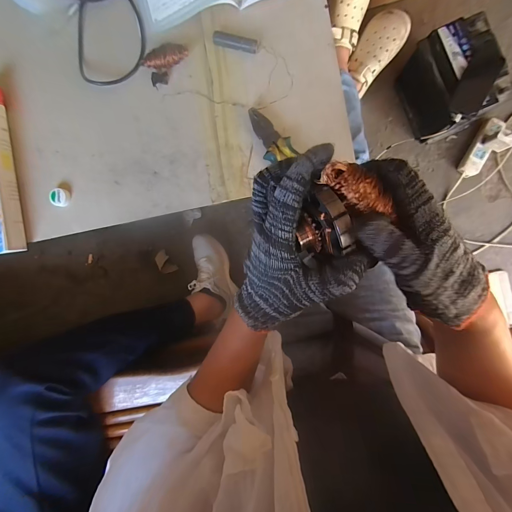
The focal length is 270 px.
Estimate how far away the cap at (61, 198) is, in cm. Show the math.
Edge pixels: (48, 196), (70, 196)
True span ≈ 4.0 cm
Span in pixels = 70 − 48 = 22 px
Distance from the camera = focal length × true span ÷ span in pixels = 270 × 4.0 ÷ 22 = 49.1 cm
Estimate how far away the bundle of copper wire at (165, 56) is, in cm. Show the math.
Edge pixels: (144, 66), (186, 46)
True span ≈ 7.7 cm
Span in pixels = √((186 − 144)² + (66 − 46)²) = 47 px
Distance from the camera = focal length × true span ÷ span in pixels = 270 × 7.7 ÷ 47 = 44.2 cm
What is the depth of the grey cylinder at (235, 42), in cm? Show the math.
Edge pixels: (212, 37), (258, 48)
True span ≈ 7.6 cm
Span in pixels = √((258 − 212)² + (48 − 37)²) = 47 px
Distance from the camera = focal length × true span ÷ span in pixels = 270 × 7.6 ÷ 47 = 43.7 cm
